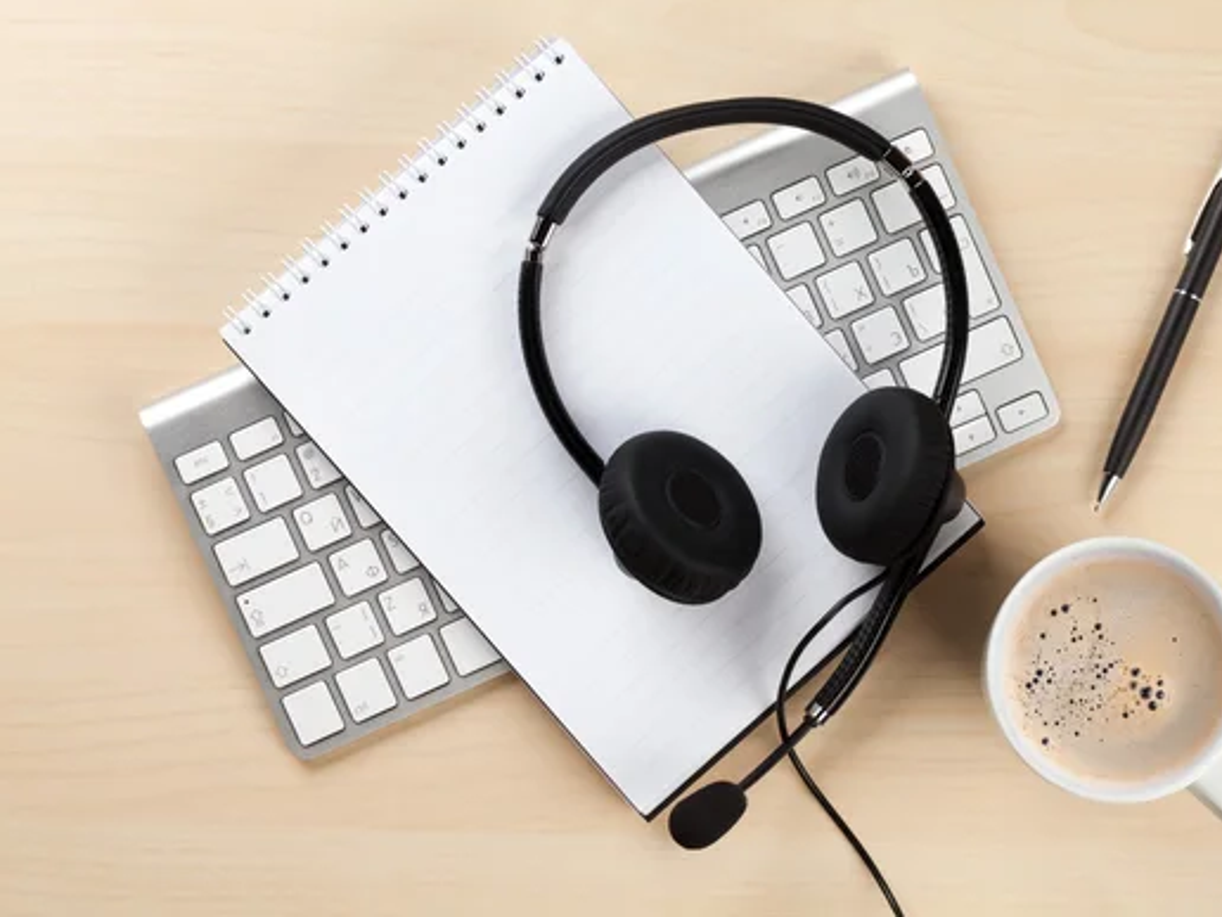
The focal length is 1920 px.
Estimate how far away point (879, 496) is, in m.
0.594
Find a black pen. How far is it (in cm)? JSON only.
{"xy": [1182, 306], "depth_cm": 64.8}
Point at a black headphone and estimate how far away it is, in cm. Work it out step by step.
Pixel: (711, 503)
Endpoints: (732, 105), (732, 823)
Span in the image = 823 - 105 = 718 px
Real span ≈ 22.6 cm
Distance from the camera = focal length * real span / span in the image = 1920 * 22.6 / 718 = 60.4 cm
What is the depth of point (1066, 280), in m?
0.658
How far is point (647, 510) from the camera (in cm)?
59.5
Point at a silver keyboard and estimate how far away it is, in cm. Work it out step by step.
Pixel: (361, 572)
Endpoints: (226, 607), (972, 223)
Span in the image = sqrt((972 - 226)^2 + (607 - 223)^2) = 839 px
Real span ≈ 28.1 cm
Distance from the camera = focal length * real span / span in the image = 1920 * 28.1 / 839 = 64.3 cm
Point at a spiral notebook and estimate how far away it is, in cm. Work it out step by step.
Pixel: (621, 375)
Endpoints: (422, 155), (749, 723)
Span in the image = sqrt((749 - 422)^2 + (723 - 155)^2) = 655 px
Real span ≈ 21.9 cm
Distance from the camera = focal length * real span / span in the image = 1920 * 21.9 / 655 = 64.2 cm
